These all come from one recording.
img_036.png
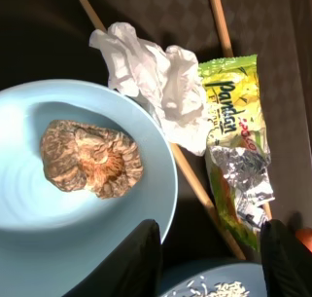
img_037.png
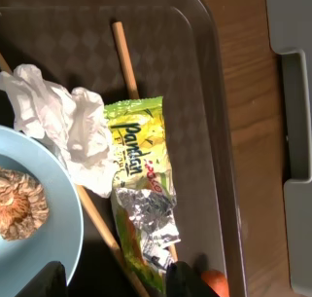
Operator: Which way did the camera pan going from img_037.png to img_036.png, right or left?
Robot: left
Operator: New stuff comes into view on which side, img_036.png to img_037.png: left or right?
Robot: right
